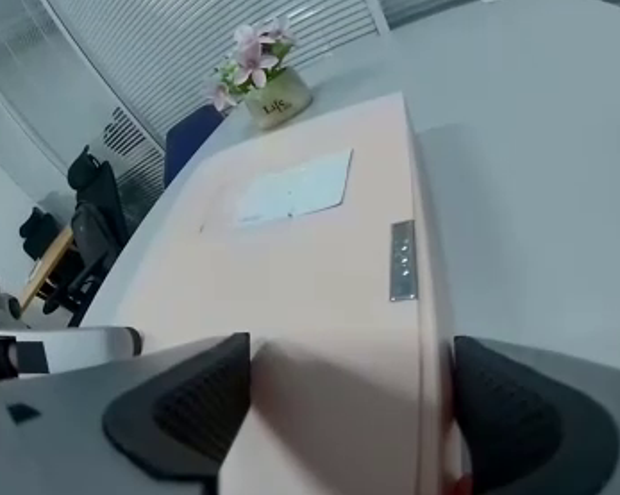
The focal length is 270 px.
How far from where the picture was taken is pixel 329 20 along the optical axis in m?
0.59

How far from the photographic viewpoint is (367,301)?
96mm

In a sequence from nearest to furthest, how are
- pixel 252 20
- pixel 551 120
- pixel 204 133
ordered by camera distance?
pixel 551 120 → pixel 252 20 → pixel 204 133

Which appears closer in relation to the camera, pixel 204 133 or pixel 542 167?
pixel 542 167

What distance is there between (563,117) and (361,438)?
0.875 ft

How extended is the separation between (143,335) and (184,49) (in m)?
0.99

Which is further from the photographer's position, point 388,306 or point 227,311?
point 227,311

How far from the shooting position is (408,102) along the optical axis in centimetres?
28.2

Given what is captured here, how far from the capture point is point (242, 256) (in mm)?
134

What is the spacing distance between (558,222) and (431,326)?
0.12 metres

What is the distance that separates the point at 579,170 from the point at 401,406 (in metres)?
0.19

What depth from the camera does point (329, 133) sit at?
147mm

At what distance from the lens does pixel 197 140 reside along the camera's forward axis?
0.82 m

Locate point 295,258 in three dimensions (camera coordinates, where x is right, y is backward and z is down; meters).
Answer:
(-0.006, -0.118, 0.005)

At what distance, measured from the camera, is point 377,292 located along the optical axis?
9.6 cm

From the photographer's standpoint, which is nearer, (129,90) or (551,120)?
(551,120)

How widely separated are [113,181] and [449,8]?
157.0 cm

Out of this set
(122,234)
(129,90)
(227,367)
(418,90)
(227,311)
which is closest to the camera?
(227,367)

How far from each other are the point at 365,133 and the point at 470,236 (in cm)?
9.4

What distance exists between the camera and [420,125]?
9.51 inches

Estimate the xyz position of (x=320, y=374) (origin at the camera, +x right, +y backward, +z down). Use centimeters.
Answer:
(0.3, -8.9, 4.3)

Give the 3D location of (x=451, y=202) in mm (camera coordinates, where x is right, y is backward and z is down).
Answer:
(101, -173, -30)

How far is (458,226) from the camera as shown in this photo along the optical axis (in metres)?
0.16
